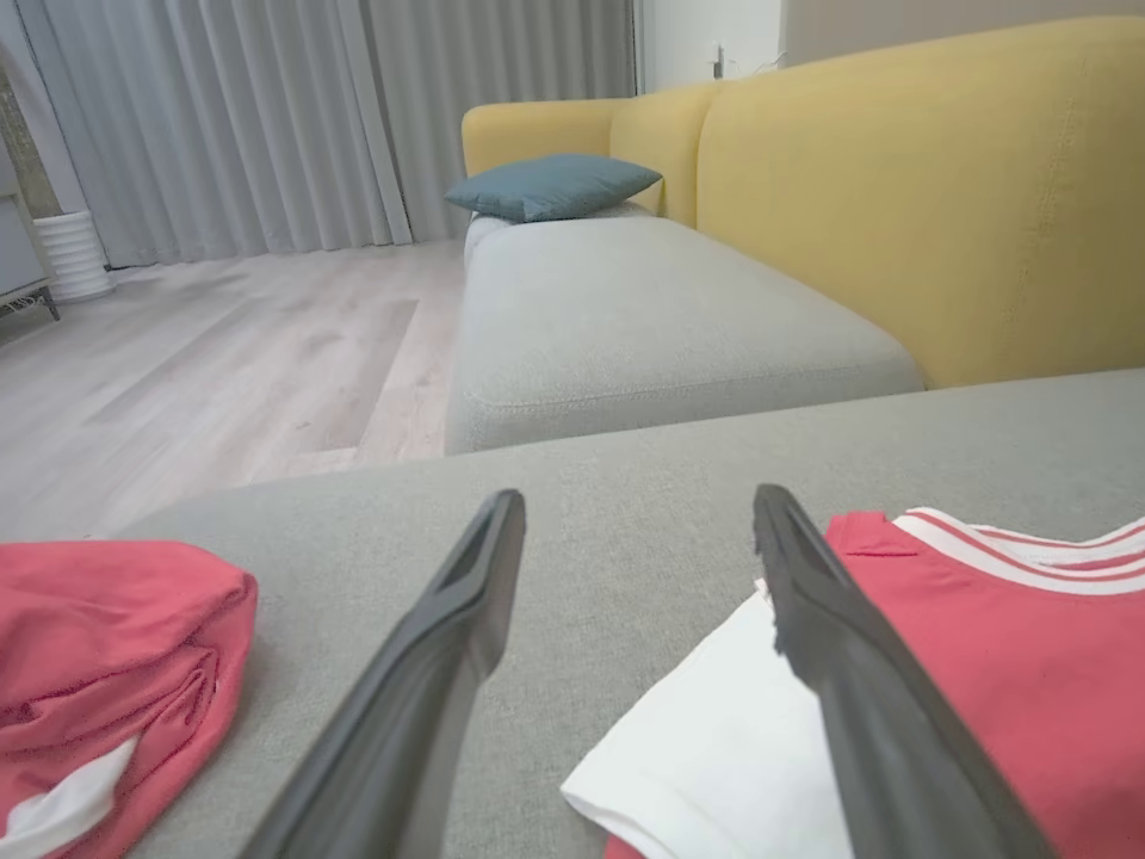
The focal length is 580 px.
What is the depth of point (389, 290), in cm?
245.7
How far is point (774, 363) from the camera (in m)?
0.65
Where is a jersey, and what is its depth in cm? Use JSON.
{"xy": [1064, 667], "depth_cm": 19.2}
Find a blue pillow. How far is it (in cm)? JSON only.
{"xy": [554, 184], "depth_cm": 159.3}
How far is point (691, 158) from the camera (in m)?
1.56
